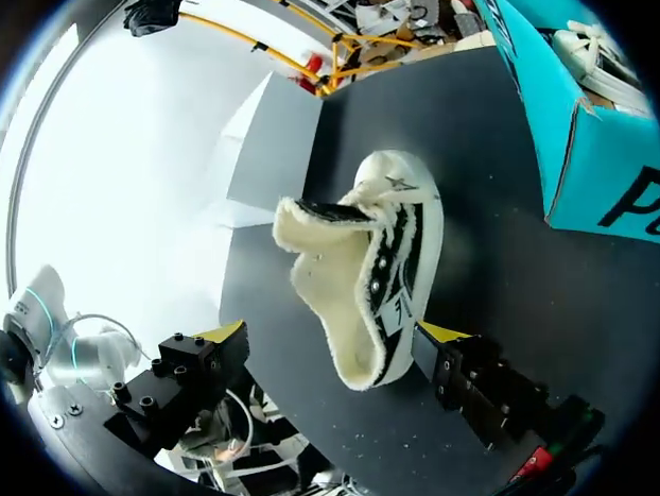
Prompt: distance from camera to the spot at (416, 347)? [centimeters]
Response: 10.5

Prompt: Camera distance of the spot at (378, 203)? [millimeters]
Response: 176

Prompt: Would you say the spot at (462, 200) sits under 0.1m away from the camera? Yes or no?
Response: no

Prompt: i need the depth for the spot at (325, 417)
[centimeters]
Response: 27.2

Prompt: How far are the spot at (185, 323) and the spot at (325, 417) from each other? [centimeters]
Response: 152.9

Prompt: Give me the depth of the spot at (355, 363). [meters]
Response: 0.205

